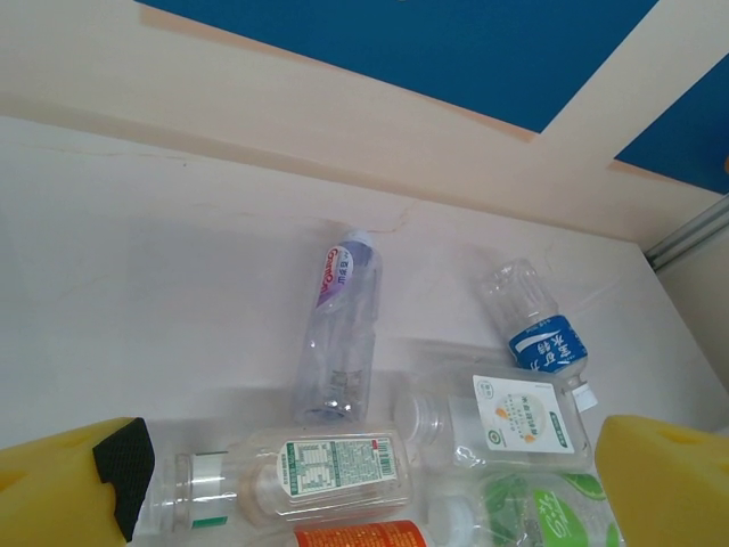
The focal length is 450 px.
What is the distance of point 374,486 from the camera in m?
0.27

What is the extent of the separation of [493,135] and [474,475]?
35.6 cm

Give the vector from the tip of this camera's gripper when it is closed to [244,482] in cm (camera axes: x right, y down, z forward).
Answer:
(-7.0, 8.5, 16.0)

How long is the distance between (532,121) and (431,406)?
33.7 centimetres

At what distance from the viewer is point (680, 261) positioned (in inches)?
29.01

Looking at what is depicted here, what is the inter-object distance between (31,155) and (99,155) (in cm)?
5.0

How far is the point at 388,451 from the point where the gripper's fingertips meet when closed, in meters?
0.21

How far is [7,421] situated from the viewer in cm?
26.4

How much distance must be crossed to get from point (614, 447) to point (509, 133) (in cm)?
47.1

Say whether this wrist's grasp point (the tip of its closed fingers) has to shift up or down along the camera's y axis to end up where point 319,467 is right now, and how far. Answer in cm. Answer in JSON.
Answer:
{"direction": "down", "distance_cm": 8.1}

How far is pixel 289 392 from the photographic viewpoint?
34.6cm

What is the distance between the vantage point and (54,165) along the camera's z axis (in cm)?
37.2

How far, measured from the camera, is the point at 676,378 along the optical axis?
0.57 m

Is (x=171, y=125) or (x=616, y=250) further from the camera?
(x=616, y=250)

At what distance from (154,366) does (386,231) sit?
27.4cm

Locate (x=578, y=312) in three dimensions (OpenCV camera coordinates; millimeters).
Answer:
(267, 50, 560)

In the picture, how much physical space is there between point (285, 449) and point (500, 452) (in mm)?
166

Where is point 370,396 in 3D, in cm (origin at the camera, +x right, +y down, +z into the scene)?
(0.5, 10.3, 37.3)

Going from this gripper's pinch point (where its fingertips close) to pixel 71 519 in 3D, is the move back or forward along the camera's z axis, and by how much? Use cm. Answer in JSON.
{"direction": "back", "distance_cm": 2.2}

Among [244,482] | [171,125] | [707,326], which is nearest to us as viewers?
[244,482]

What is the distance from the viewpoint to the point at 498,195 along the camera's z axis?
587 millimetres

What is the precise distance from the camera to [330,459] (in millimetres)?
271

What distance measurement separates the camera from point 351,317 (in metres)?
0.35

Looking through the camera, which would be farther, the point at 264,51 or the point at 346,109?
the point at 346,109

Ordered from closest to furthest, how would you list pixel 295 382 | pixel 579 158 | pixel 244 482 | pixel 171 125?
pixel 244 482, pixel 295 382, pixel 171 125, pixel 579 158

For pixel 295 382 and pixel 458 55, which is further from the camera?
pixel 458 55

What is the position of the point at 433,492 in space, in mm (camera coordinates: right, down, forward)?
(53, 170, 345)
